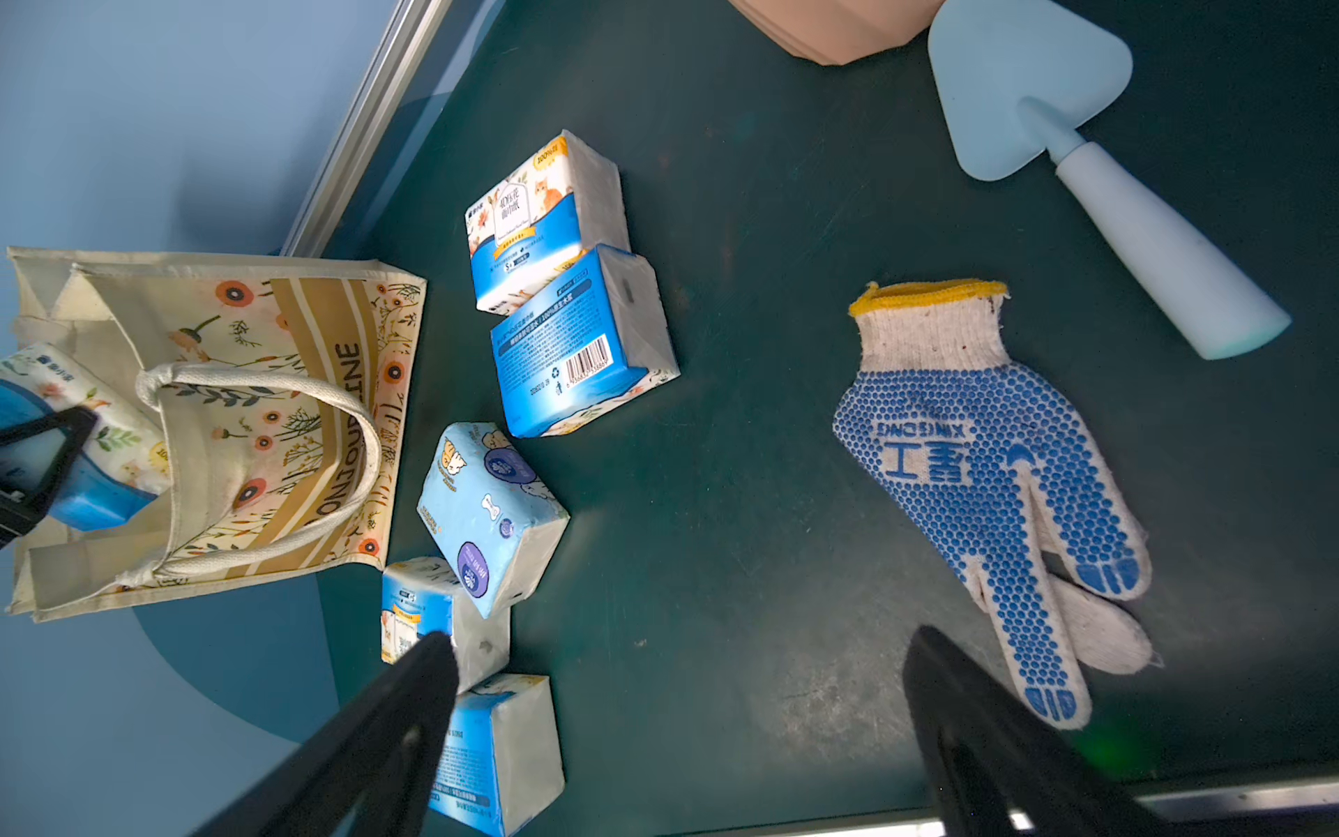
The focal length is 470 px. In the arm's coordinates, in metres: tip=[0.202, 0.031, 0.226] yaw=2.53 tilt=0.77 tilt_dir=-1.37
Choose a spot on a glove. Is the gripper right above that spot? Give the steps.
Glove: pixel (992, 492)
Going straight down, the gripper lands at: (887, 504)
Offset right in the image ≈ 0.051 m
Offset up in the image ≈ 0.014 m
Image right, in the arm's axes = (cos(yaw), sin(yaw)) = (cos(2.53), sin(2.53)) = (-0.819, 0.574)
Image up, in the arm's axes = (-sin(yaw), cos(yaw)) = (-0.574, -0.819)
Move = offset right × image right + offset up × image up = 0.051 × (-0.819, 0.574) + 0.014 × (-0.574, -0.819) = (-0.050, 0.018) m
Target = tip + move = (0.202, 0.031) + (-0.050, 0.018) = (0.152, 0.049) m
Length of the move = √((-0.050)² + 0.018²) = 0.053 m
Lined up (within 0.02 m)? 0.053 ≥ 0.02, so no
